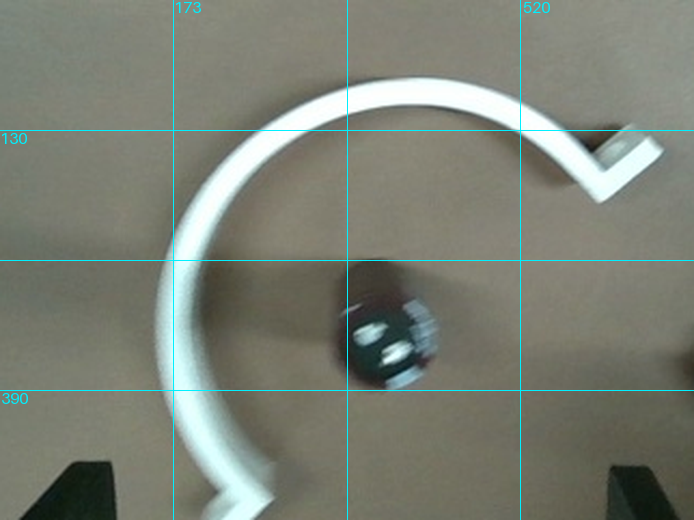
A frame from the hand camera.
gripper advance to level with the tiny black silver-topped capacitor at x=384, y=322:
8 cm.
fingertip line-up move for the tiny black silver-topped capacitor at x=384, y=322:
Right 0 cm / up 2 cm.
